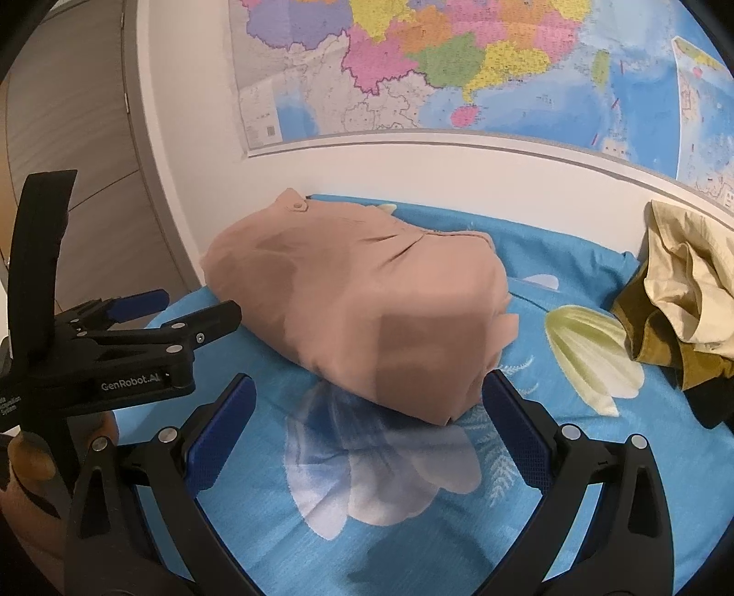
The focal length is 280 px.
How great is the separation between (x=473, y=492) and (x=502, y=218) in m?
0.318

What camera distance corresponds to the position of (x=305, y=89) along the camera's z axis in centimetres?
36.4

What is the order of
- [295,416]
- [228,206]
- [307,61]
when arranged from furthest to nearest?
[228,206], [307,61], [295,416]

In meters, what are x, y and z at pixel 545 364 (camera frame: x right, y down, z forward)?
(0.151, 0.054, 0.200)

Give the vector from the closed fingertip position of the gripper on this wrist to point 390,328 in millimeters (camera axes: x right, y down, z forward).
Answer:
(16, -17, 66)

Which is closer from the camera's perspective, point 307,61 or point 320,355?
point 320,355

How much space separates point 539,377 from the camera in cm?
19.1

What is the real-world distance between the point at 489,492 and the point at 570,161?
0.326 m

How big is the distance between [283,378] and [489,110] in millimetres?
353

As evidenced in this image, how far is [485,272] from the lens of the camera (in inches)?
8.63

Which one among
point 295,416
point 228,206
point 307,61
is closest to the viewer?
point 295,416

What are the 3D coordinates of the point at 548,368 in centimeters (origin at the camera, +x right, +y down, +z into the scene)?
(15.3, 5.7, 19.6)

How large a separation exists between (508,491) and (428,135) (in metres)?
0.379

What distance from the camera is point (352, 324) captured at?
0.207m

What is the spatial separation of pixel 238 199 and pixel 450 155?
0.580m

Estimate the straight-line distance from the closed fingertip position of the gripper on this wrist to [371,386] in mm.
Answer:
57

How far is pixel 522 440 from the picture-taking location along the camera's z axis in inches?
2.74

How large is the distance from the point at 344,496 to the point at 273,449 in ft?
0.205

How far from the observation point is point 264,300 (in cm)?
25.5

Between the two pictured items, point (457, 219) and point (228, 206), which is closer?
point (457, 219)

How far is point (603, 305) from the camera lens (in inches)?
10.43

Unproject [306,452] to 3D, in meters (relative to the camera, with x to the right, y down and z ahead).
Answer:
(-0.040, 0.104, 0.171)

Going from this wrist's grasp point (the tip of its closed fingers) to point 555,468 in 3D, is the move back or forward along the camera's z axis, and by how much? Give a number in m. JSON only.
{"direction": "back", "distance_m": 0.076}

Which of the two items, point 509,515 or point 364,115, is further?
point 364,115

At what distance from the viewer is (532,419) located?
6.9 centimetres

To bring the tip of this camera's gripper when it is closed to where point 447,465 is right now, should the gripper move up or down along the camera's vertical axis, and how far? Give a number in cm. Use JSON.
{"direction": "down", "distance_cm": 6.7}

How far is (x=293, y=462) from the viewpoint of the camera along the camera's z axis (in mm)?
166
